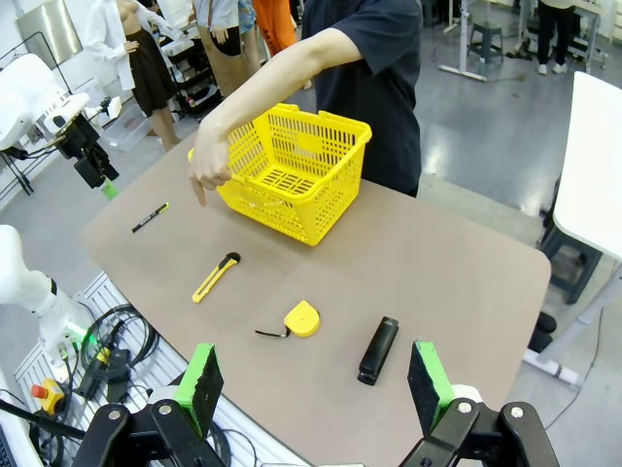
Input: Looking at this photo, would you say the surface at (x=98, y=166) is nearer to the camera than the surface at (x=138, y=231)? (yes/no)
Output: yes
Input: What's the depth of the surface at (x=128, y=249) in this frame?
Output: 34.3 inches
Input: Calculate the distance from the yellow tape measure at (x=301, y=318) to the black stapler at (x=377, y=350).
Output: 6.1 inches
Input: How far back from the black stapler at (x=377, y=350) is the surface at (x=499, y=263) along the optical axis?
Output: 4.2 inches
Input: How far would I have to move to get from the surface at (x=98, y=166) to the surface at (x=499, y=263) in a straight line?
Output: 32.1 inches
Input: Which is at a greater distance from the camera, the surface at (x=476, y=172) or the yellow tape measure at (x=301, y=318)?
Output: the surface at (x=476, y=172)
